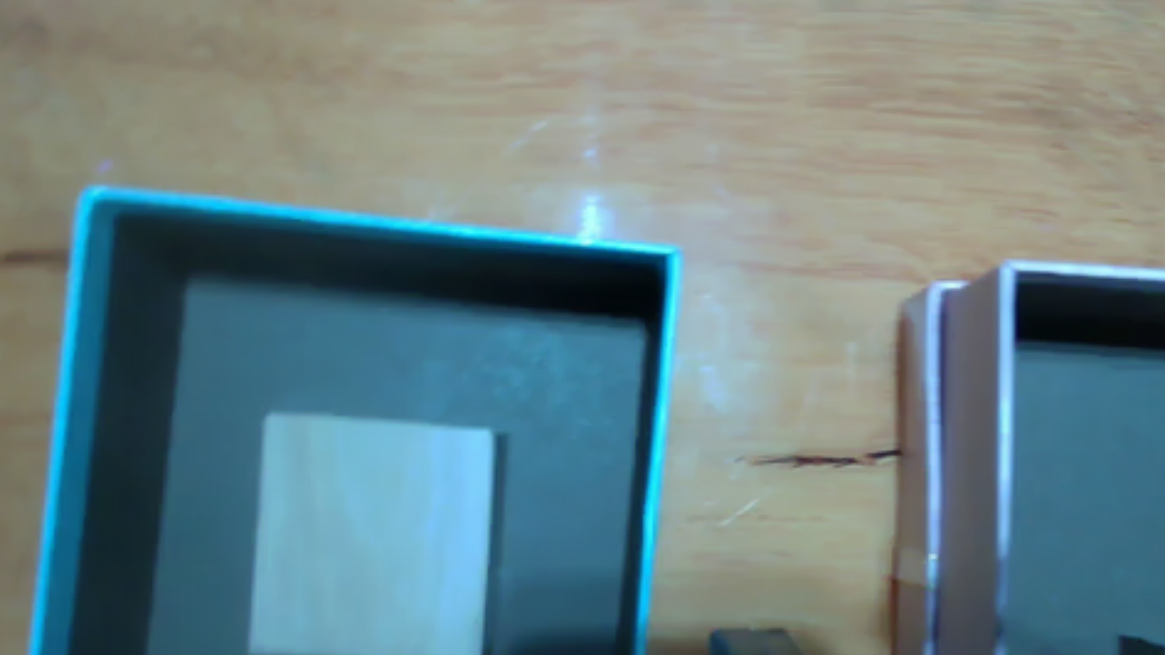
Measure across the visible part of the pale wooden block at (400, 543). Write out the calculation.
True size ≈ 5.8 cm
Endpoints: (259, 533), (489, 550)
Apparent size = sqrt((489 - 259)^2 + (550 - 533)^2) = 231 px
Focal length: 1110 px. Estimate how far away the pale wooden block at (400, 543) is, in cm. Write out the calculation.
Depth = focal length * true size / apparent size = 1110 * 5.8 / 231 = 27.9 cm
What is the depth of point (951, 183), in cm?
34.6
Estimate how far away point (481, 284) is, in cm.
34.0
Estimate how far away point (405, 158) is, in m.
0.351
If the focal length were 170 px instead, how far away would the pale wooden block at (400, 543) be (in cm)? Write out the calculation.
Depth = focal length * true size / apparent size = 170 * 5.8 / 231 = 4.3 cm
